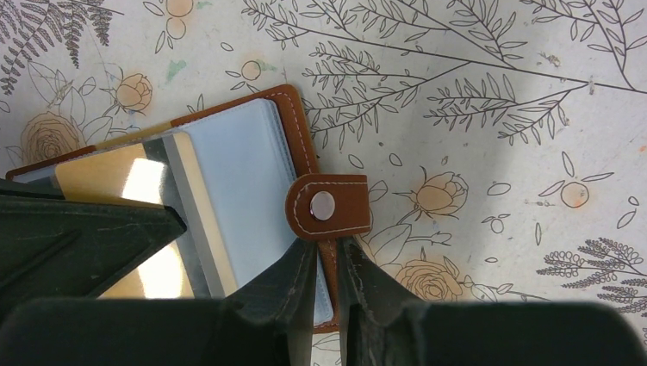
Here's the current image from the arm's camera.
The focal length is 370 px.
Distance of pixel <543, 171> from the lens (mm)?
133
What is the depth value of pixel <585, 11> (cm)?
12.4
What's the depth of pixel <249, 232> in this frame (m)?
0.155
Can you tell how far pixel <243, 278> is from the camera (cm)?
16.0
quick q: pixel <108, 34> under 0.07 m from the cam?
no
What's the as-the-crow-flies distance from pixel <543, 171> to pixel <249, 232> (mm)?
115
